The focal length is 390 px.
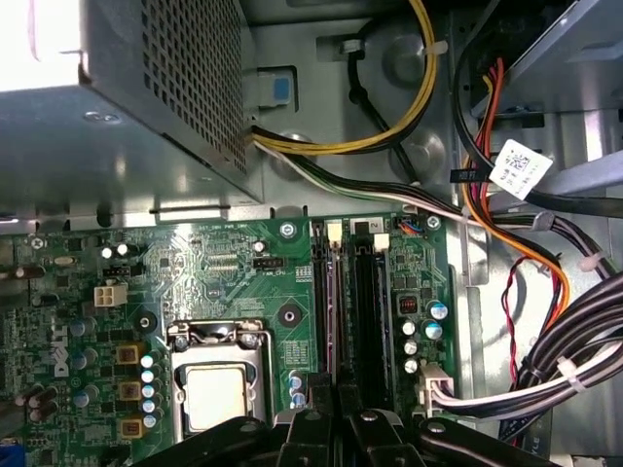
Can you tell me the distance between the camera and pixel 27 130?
0.242 ft

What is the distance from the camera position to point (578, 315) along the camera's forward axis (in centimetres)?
13.1

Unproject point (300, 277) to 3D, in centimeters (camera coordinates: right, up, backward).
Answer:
(-0.5, -2.0, -19.5)

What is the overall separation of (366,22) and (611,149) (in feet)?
0.468

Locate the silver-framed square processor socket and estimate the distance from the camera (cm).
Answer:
(216, 390), 18.8 cm

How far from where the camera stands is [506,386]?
200mm

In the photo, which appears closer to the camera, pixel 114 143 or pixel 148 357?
pixel 114 143

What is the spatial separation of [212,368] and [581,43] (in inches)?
7.82

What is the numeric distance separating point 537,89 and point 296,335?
157mm

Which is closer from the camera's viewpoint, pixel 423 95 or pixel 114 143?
pixel 114 143

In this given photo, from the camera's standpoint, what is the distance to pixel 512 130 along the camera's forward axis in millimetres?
197

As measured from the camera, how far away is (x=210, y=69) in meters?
0.124

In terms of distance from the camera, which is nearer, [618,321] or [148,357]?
[618,321]

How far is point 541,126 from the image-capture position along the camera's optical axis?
0.642 ft

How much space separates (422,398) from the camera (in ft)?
0.560

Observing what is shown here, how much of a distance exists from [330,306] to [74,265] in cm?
13.6

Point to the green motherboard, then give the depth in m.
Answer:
(225, 264), 0.197 m

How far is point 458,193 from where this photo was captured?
20.0 centimetres

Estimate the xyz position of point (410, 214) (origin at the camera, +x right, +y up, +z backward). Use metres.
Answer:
(0.050, 0.012, -0.193)
